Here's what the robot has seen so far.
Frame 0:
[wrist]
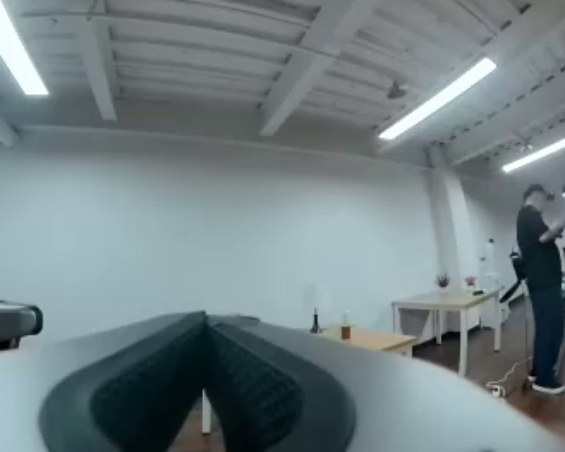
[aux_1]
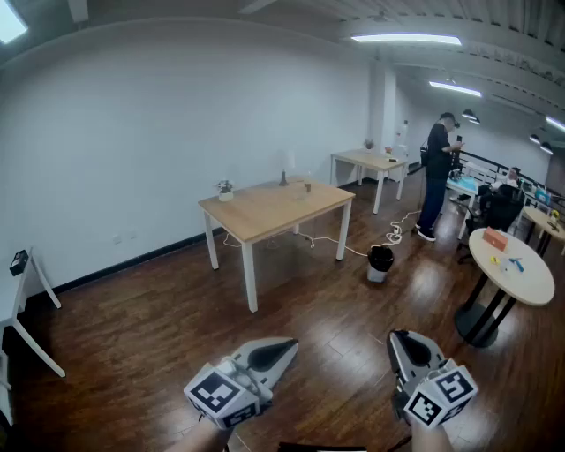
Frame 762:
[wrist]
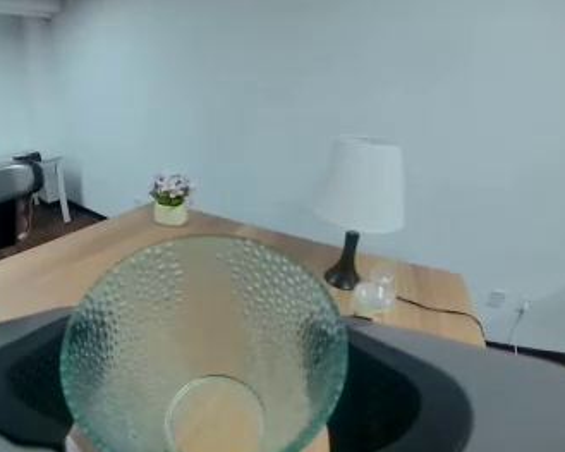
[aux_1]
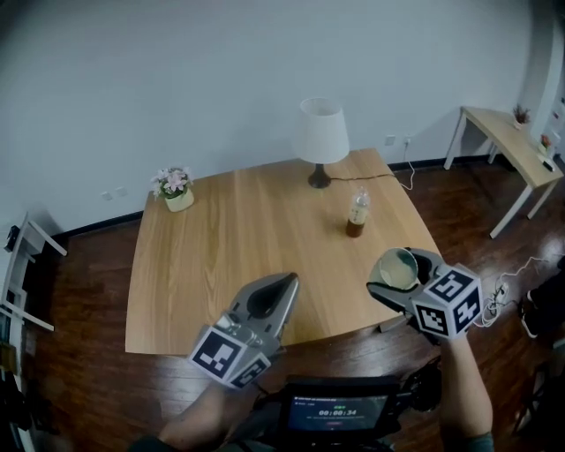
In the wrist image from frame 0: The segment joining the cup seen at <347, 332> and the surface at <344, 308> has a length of 1.29 meters.
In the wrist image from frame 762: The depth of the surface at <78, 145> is 2.03 meters.
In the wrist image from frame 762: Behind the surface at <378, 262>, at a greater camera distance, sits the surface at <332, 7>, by 0.19 meters.
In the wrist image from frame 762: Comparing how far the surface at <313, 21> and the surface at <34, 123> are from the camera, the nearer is the surface at <313, 21>.
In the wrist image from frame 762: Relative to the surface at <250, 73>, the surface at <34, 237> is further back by 0.53 meters.
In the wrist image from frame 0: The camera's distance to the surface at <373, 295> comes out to 3.21 meters.
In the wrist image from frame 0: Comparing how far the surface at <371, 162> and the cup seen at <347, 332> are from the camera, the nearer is the cup seen at <347, 332>.
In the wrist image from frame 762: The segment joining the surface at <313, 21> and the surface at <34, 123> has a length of 3.14 meters.
